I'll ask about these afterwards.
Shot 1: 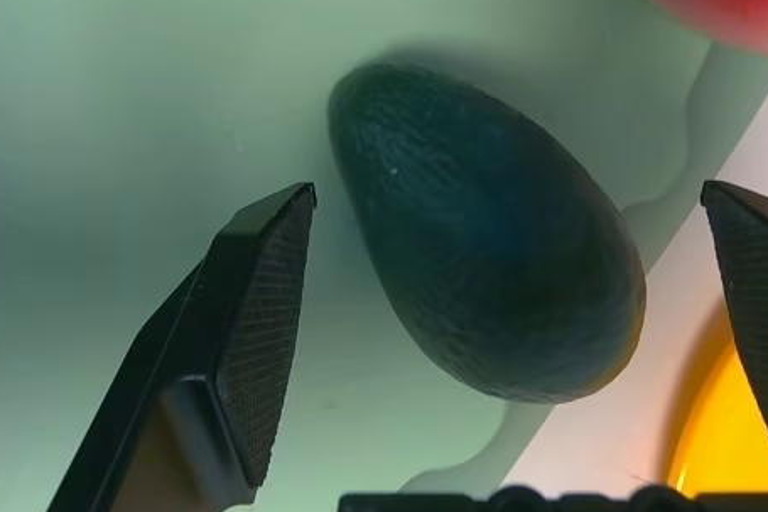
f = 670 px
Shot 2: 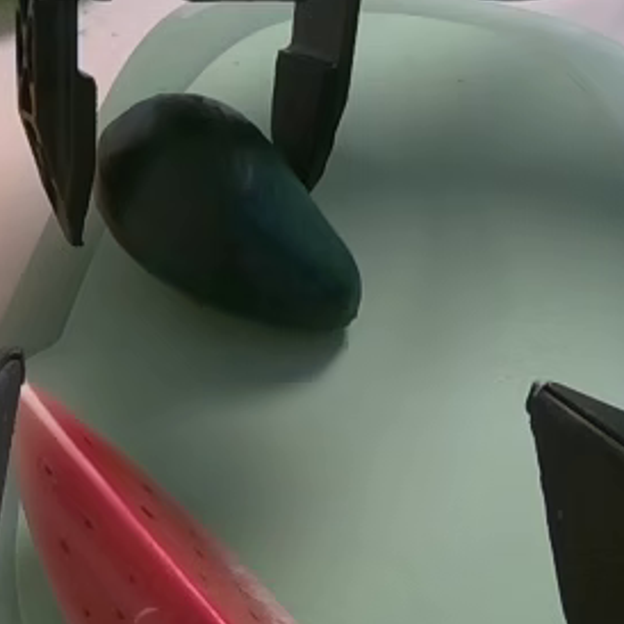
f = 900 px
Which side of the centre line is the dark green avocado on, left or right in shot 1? right
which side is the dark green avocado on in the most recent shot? left
